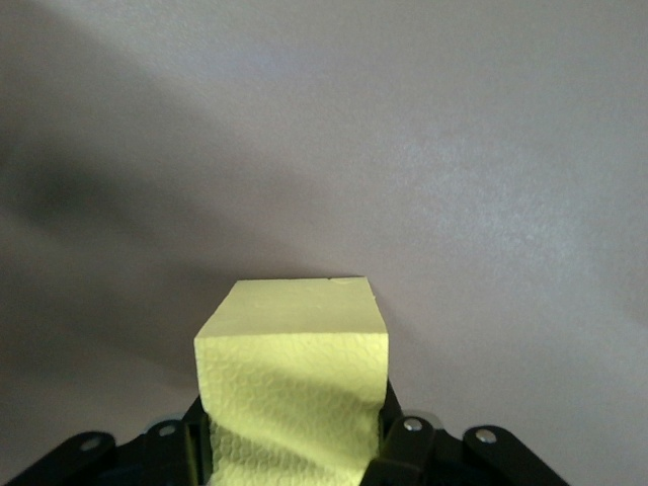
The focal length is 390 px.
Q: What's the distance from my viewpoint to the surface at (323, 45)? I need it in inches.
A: approximately 6.4 in
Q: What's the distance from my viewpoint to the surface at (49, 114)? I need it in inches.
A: approximately 6.5 in
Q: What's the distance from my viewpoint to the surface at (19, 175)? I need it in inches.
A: approximately 6.6 in
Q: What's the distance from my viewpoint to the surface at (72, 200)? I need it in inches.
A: approximately 6.7 in
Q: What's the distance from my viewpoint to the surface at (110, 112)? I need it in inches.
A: approximately 6.5 in
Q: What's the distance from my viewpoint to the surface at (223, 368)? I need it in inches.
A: approximately 4.5 in
